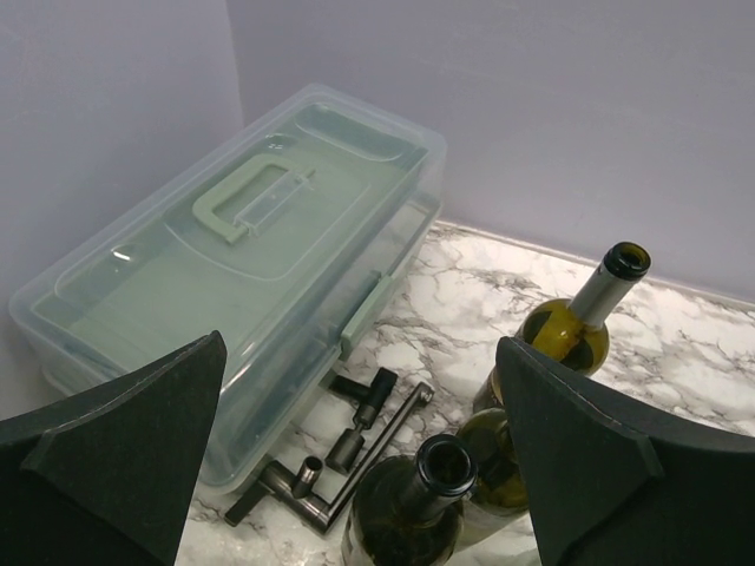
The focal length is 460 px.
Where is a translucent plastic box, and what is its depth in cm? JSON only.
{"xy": [281, 242], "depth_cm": 39.8}
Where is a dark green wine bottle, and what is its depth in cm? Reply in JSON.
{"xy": [405, 518], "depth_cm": 26.2}
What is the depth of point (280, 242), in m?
0.40
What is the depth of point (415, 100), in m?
0.61
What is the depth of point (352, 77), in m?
0.60
